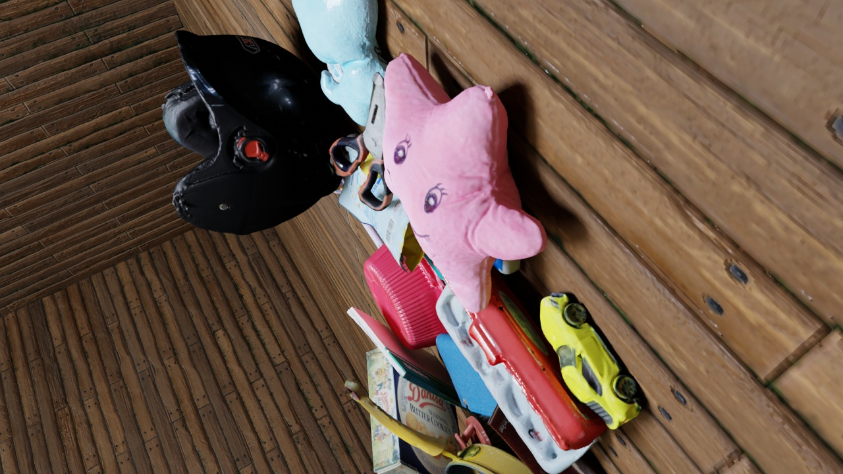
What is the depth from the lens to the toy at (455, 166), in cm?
43.7
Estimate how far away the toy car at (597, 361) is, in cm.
44.1
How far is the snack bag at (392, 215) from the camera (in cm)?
73.3
